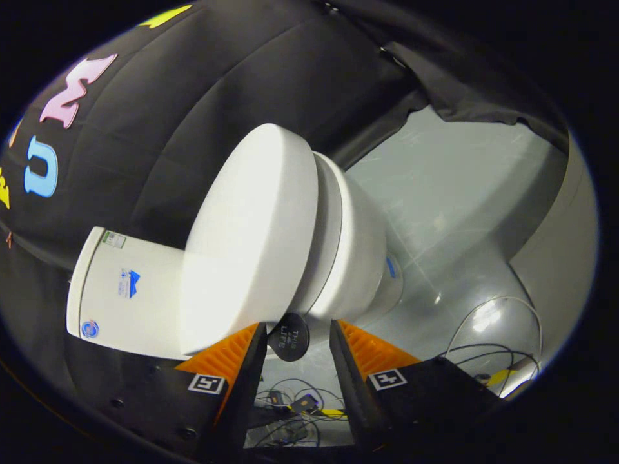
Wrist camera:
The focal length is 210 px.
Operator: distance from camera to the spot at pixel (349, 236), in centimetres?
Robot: The camera is 18 cm from the spot at pixel (349, 236).
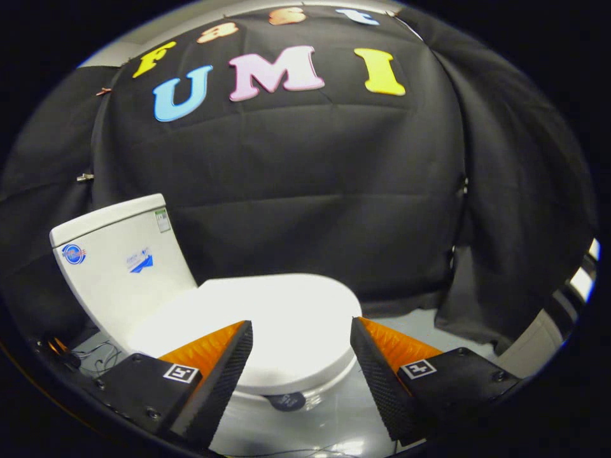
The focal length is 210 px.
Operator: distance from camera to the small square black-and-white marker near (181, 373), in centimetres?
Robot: The camera is 5 cm from the small square black-and-white marker near (181, 373).
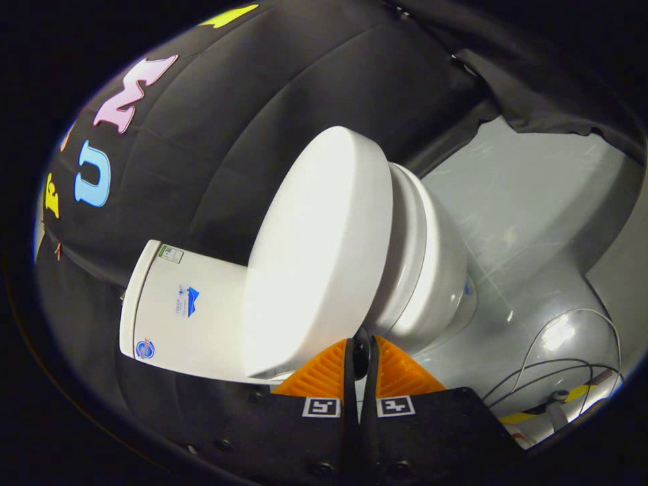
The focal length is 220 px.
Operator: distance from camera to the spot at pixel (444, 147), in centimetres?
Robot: The camera is 62 cm from the spot at pixel (444, 147).
